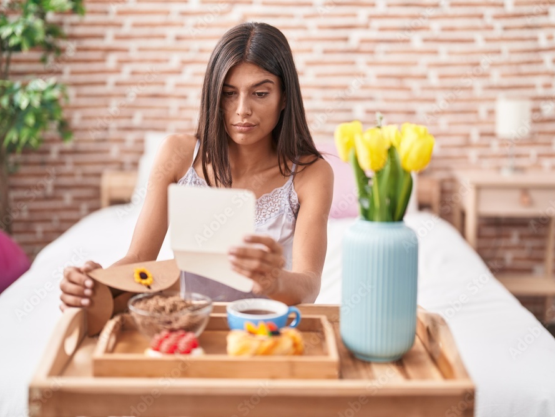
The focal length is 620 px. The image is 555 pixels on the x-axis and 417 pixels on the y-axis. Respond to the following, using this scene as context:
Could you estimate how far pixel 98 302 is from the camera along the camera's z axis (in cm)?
109

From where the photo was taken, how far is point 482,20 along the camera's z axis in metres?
3.13

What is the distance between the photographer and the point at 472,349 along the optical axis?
1.64 m

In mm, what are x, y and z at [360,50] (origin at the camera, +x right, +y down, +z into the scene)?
(429, -816, 3192)

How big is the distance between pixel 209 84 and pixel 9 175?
222 centimetres

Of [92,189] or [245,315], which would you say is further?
[92,189]

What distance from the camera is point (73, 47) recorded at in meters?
3.21

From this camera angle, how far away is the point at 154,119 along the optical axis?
3.27m

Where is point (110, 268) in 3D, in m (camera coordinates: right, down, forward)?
(-0.31, 0.11, 1.16)

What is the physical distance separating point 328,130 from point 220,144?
1764 mm

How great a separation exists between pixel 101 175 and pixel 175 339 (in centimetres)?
254

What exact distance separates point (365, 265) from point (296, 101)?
2.26 feet

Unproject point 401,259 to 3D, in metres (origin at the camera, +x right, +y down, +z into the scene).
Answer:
(0.19, 0.08, 0.95)

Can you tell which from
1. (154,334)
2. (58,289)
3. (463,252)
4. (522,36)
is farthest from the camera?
(522,36)

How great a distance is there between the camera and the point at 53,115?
2866 mm

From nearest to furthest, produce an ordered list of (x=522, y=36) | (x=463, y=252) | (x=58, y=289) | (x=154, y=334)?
(x=154, y=334)
(x=58, y=289)
(x=463, y=252)
(x=522, y=36)

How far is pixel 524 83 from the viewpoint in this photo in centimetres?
316

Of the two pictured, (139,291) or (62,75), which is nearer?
(139,291)

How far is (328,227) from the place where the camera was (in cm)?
266

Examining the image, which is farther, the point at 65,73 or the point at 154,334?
the point at 65,73

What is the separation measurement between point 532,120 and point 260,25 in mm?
2170

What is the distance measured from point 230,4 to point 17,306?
6.26ft

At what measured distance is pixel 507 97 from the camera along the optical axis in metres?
3.16
